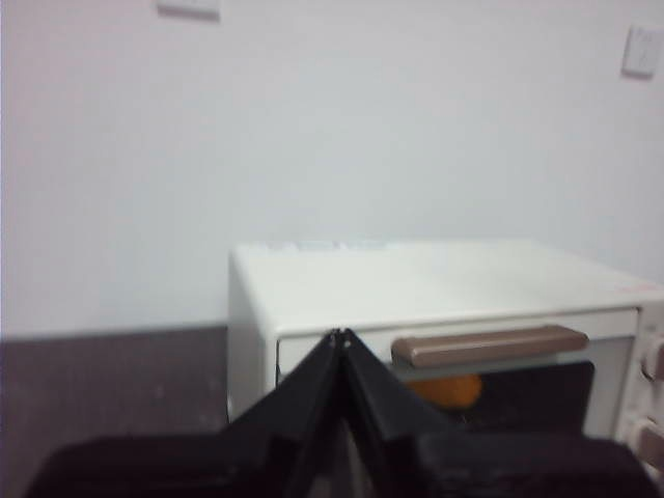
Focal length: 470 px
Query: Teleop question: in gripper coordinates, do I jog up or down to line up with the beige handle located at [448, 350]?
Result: down
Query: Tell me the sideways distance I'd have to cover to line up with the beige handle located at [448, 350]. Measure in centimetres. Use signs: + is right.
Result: 6.5
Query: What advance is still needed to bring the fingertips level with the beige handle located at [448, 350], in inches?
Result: 5.6
